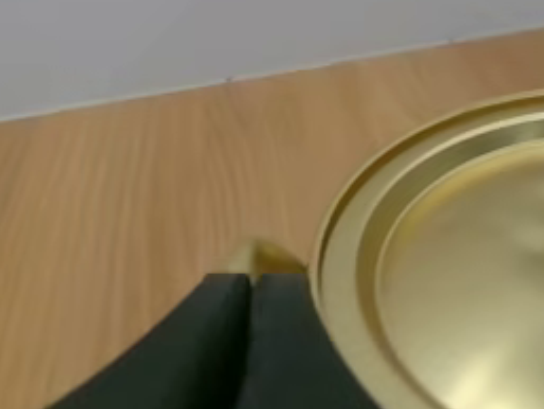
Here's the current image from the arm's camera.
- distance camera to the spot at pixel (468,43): 48.8 centimetres.
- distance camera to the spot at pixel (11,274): 38.1 centimetres.
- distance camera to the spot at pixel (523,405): 18.7 centimetres.
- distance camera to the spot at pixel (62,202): 42.1 centimetres.
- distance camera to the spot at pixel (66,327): 34.8 centimetres.
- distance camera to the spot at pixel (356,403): 8.2 centimetres.
